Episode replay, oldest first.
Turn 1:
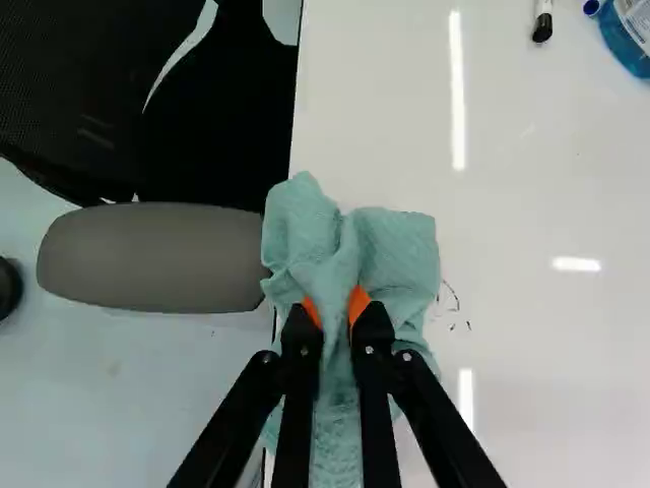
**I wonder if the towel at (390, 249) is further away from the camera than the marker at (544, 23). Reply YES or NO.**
NO

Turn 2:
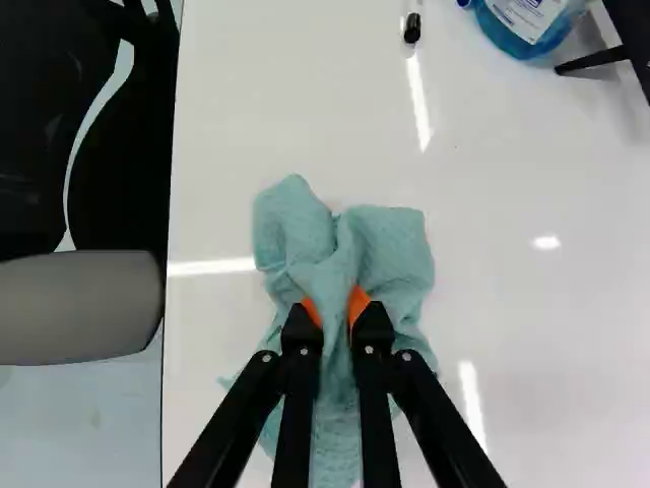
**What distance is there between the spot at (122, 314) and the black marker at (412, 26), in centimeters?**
40.1 centimetres

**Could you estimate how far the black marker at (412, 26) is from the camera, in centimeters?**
25.8 centimetres

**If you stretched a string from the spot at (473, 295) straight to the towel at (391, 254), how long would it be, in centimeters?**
10.0 centimetres

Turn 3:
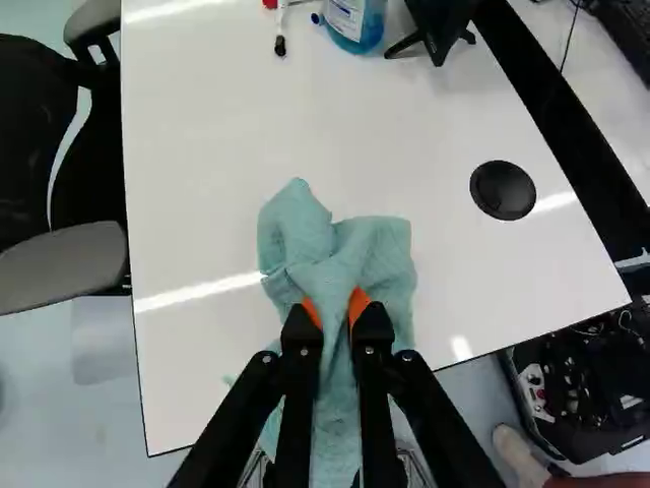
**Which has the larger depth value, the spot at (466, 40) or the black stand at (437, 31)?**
The spot at (466, 40)

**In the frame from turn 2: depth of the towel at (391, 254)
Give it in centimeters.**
17.2 centimetres

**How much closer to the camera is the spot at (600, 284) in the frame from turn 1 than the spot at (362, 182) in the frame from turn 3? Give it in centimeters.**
11.9 centimetres

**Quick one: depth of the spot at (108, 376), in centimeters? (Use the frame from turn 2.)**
90.2 centimetres

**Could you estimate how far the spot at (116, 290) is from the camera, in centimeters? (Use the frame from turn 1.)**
19.4 centimetres

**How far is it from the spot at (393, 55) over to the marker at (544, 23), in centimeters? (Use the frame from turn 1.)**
16.7 centimetres

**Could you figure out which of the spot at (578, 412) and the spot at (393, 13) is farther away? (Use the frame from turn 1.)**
The spot at (393, 13)

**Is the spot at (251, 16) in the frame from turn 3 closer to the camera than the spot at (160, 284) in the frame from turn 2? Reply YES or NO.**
NO

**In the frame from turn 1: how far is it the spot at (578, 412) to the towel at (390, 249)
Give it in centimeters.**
21.8 centimetres

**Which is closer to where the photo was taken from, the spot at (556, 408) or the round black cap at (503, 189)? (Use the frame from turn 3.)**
The round black cap at (503, 189)

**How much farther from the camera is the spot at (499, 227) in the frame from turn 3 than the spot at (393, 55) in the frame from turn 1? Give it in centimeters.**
6.1 centimetres

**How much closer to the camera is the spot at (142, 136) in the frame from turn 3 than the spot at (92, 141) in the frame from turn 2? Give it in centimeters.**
12.7 centimetres

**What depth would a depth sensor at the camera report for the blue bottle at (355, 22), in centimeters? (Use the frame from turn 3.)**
34.3 centimetres

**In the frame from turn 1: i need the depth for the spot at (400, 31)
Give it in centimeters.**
26.1 centimetres

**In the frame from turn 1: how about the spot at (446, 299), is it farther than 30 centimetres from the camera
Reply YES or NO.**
NO

